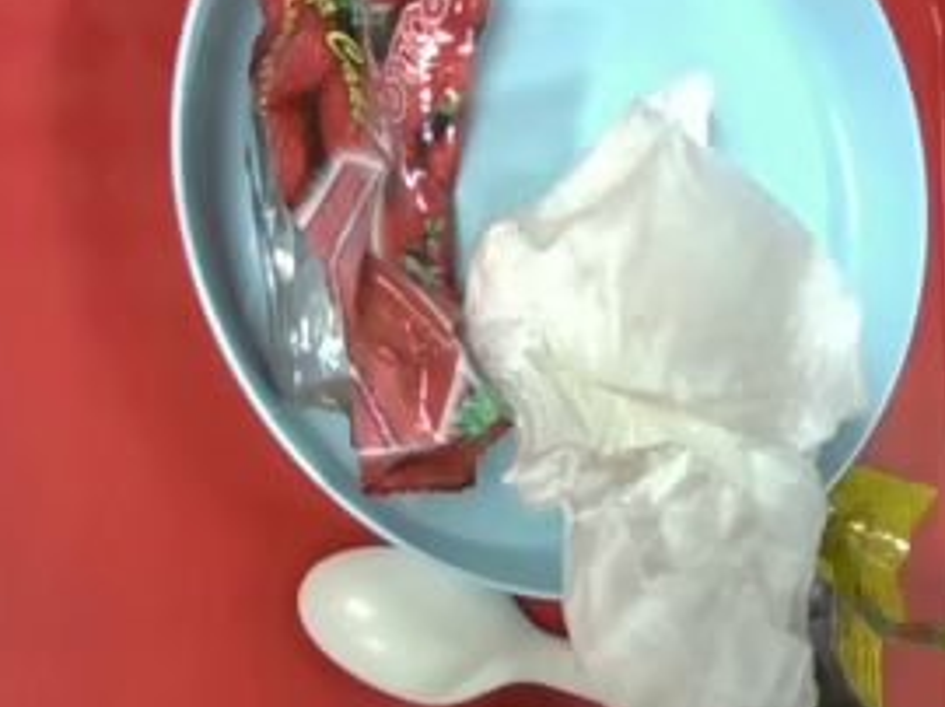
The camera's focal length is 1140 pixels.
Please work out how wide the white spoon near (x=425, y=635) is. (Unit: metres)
approximately 0.029 metres
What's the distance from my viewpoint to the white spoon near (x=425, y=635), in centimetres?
approximately 25.1 centimetres
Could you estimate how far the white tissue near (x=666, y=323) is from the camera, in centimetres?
approximately 22.9 centimetres
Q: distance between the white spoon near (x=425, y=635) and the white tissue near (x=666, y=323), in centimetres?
approximately 8.6 centimetres
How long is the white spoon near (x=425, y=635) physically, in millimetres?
approximately 60 millimetres
